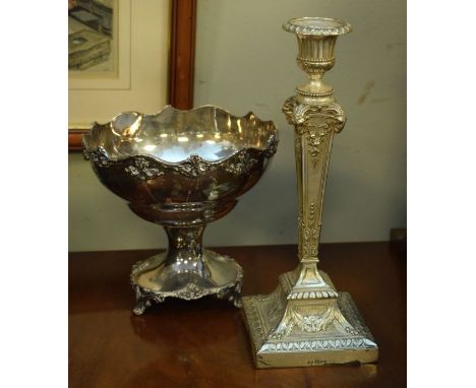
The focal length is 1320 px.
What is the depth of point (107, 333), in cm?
118.7
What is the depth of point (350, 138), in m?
1.390
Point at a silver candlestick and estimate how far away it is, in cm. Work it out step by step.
Location: (310, 288)
Endpoints: (307, 365), (316, 17)
Size in pixels = √((316 - 307)² + (365 - 17)²) = 348 px
Physical size ≈ 30.2 cm
Depth = focal length × physical size / size in pixels = 1320 × 30.2 / 348 = 114.6 cm
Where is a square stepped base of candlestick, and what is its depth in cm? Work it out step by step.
Location: (308, 339)
Endpoints: (247, 328), (375, 343)
Size in pixels = √((375 - 247)² + (343 - 328)²) = 129 px
Physical size ≈ 11.2 cm
Depth = focal length × physical size / size in pixels = 1320 × 11.2 / 129 = 114.6 cm
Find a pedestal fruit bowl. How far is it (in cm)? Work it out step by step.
Location: (182, 189)
Endpoints: (178, 110), (186, 299)
Size in pixels = √((186 - 178)² + (299 - 110)²) = 189 px
Physical size ≈ 17.6 cm
Depth = focal length × physical size / size in pixels = 1320 × 17.6 / 189 = 122.9 cm
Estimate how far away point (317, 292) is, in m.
1.161
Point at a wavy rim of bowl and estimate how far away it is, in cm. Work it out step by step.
Location: (193, 156)
Endpoints: (81, 140), (277, 136)
Size in pixels = √((277 - 81)² + (140 - 136)²) = 196 px
Physical size ≈ 17.7 cm
Depth = focal length × physical size / size in pixels = 1320 × 17.7 / 196 = 119.2 cm
